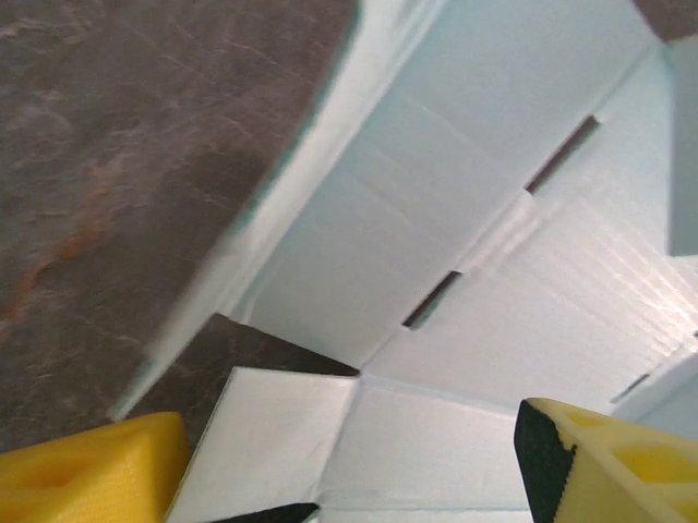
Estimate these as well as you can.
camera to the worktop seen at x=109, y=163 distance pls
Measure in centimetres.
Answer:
Somewhere near 11.4 centimetres.
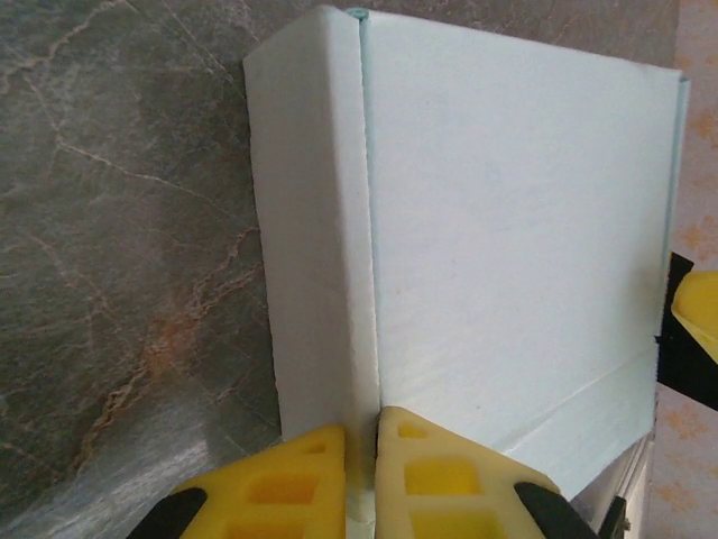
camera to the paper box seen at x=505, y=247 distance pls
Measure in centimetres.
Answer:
Somewhere near 10.9 centimetres.
